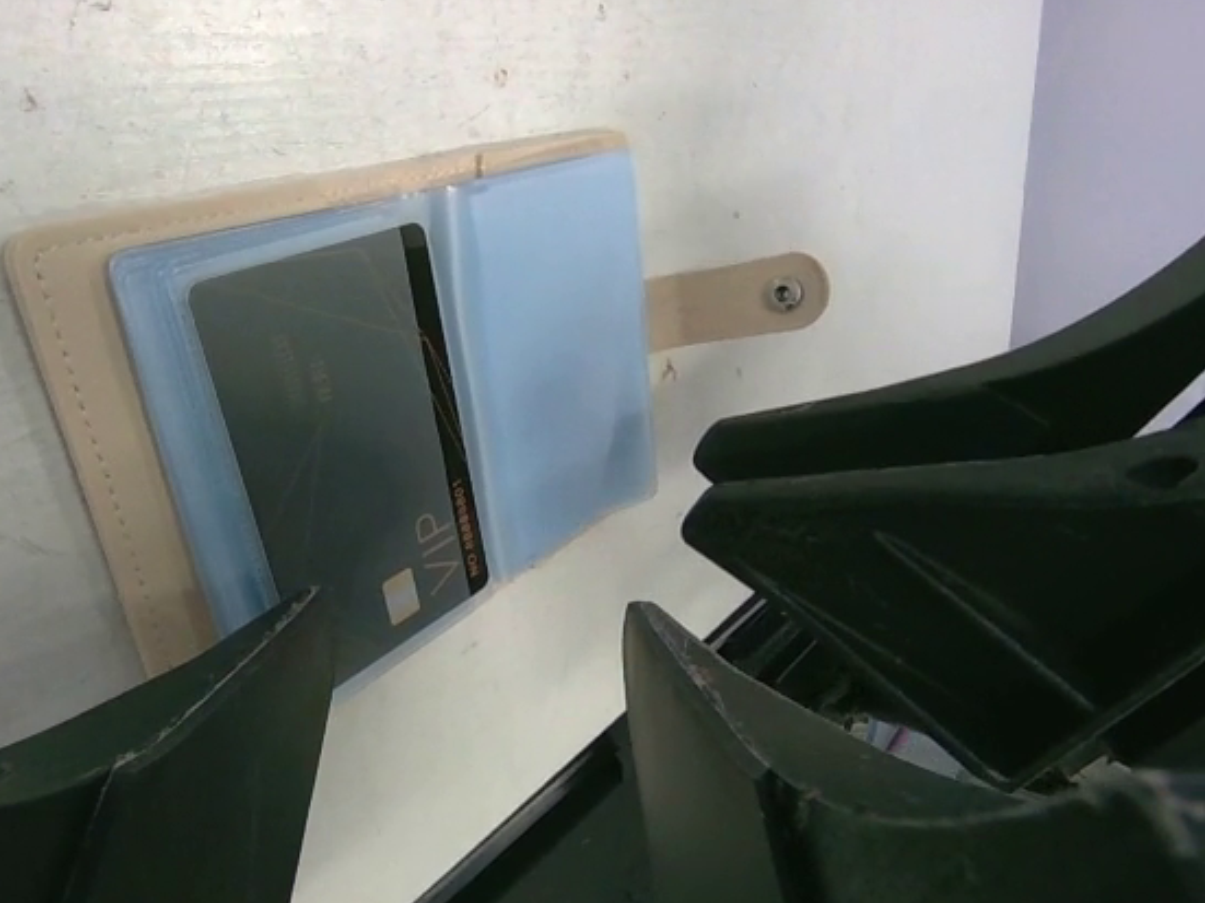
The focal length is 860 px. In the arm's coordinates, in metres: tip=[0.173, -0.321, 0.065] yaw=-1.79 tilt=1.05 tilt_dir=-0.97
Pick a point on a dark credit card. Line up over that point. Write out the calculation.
Dark credit card: pixel (322, 342)
Going straight down, the gripper lands at: (335, 575)
Gap right in the image ≈ -0.002 m
Gap up in the image ≈ 0.046 m
Image right, in the arm's axes = (cos(yaw), sin(yaw)) = (cos(-1.79), sin(-1.79)) = (-0.217, -0.976)
Image up, in the arm's axes = (-sin(yaw), cos(yaw)) = (0.976, -0.217)
Move = gap right × image right + gap up × image up = -0.002 × (-0.217, -0.976) + 0.046 × (0.976, -0.217) = (0.045, -0.008) m
Goal = tip + move = (0.173, -0.321) + (0.045, -0.008) = (0.218, -0.329) m
Length of the move = √(0.045² + (-0.008)²) = 0.046 m
Lined up before the move (within 0.02 m)? 0.046 ≥ 0.02, so no
